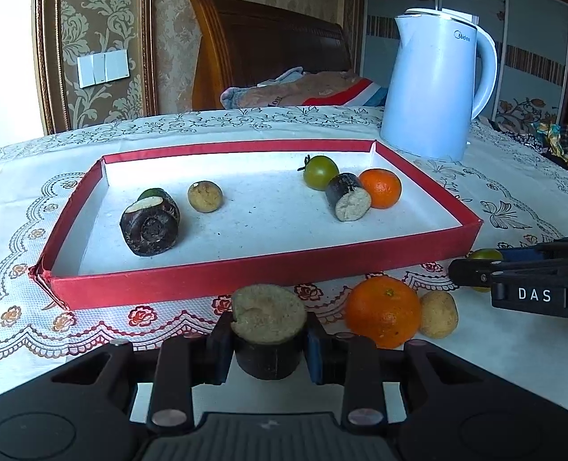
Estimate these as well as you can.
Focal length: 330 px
<question>Need depth of the surface at <387, 426> from the camera. [cm]</question>
<answer>5.8</answer>
<question>quick check: the surface at <20, 52> or the surface at <548, 289> closer to cam?</question>
<answer>surface at <548, 289></answer>
<question>the depth at the surface at <370, 72> (cm)?</question>
<answer>333.1</answer>
<question>How far does the surface at <202, 272> lie from the point of view of this shot (cm)?</question>
<answer>18.2</answer>
<question>the depth at the surface at <164, 405> (cm)?</question>
<answer>6.2</answer>
<question>distance from camera to the surface at <229, 398> (cm)?</question>
<answer>14.4</answer>
<question>Estimate the real-world distance between the surface at <387, 426> and the surface at <202, 272>. [cm]</question>
<answer>14.2</answer>
